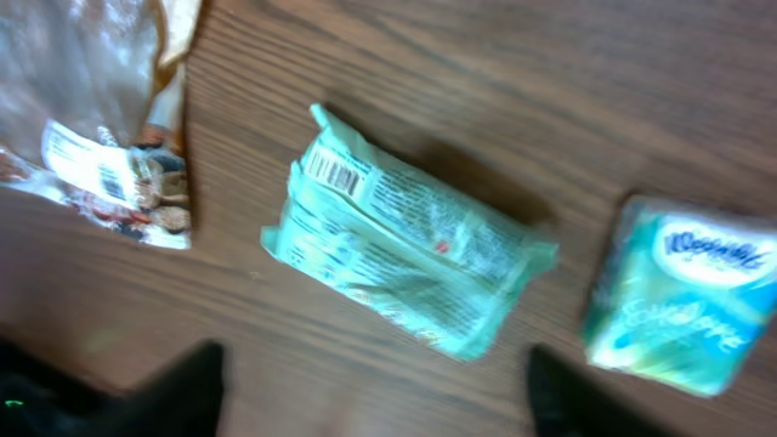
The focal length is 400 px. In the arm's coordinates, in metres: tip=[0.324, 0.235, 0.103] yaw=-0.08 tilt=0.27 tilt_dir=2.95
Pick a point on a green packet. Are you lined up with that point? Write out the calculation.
Green packet: pixel (401, 242)
Where the gripper would land: (438, 223)
Gap right in the picture ~ -0.016 m
Gap up in the picture ~ -0.011 m
Picture right, in the arm's axes = (cos(yaw), sin(yaw)) = (cos(-0.08), sin(-0.08)) = (0.997, -0.080)
Picture up, in the arm's axes = (-sin(yaw), cos(yaw)) = (0.080, 0.997)
Move = gap right * picture right + gap up * picture up = -0.016 * (0.997, -0.080) + (-0.011) * (0.080, 0.997) = (-0.017, -0.010) m
New position = tip + move = (0.324, 0.235) + (-0.017, -0.010) = (0.307, 0.225) m
Distance to move = sqrt((-0.017)**2 + (-0.010)**2) = 0.01972 m
Lined up (within 0.02 m)? 0.01972 < 0.02, so yes
